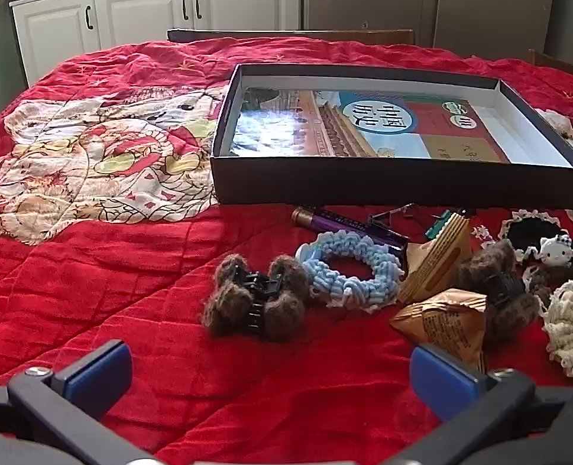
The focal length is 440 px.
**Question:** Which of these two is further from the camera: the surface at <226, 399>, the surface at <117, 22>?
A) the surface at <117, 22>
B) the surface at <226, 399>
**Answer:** A) the surface at <117, 22>

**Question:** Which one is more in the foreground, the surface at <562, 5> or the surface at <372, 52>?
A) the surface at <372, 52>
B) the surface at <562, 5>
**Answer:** A) the surface at <372, 52>

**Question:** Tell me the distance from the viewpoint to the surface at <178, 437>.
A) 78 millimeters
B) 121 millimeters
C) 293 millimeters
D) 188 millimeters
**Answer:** D) 188 millimeters

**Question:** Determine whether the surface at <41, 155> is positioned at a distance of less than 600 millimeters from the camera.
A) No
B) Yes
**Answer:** B) Yes

